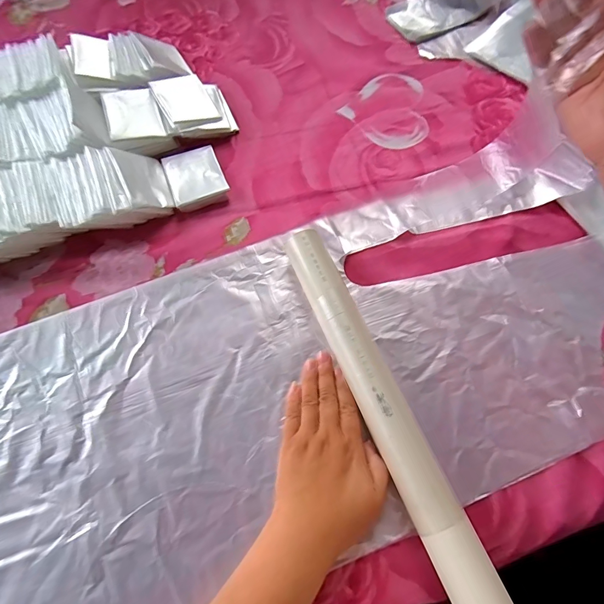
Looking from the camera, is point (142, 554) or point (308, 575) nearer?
point (308, 575)

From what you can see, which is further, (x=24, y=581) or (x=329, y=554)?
(x=24, y=581)

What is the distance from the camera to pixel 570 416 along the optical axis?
0.331 metres

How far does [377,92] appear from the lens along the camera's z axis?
1.644ft

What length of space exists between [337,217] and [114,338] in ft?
0.877

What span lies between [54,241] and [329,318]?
12.45 inches

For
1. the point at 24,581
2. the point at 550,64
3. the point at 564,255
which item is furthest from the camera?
the point at 564,255

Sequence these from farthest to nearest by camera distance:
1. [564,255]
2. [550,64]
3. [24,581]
[564,255] → [24,581] → [550,64]

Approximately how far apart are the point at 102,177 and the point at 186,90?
0.166 meters

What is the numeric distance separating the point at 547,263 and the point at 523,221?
0.055 metres

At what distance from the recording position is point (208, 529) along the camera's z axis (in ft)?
1.042

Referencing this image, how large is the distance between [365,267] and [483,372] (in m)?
0.154

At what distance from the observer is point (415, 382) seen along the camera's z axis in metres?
0.357

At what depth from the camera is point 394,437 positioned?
311mm

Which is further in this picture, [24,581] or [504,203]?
[504,203]

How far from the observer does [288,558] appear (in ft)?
0.864

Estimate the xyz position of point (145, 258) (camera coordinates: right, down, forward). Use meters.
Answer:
(-0.170, -0.047, 0.414)

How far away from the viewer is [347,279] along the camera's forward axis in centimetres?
39.8

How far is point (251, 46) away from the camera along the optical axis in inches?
21.38

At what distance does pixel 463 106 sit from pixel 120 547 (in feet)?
1.961

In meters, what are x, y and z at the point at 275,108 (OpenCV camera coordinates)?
(-0.034, -0.251, 0.496)

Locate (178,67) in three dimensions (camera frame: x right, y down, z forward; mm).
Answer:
(-164, -311, 506)

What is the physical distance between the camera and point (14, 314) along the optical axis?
15.48 inches
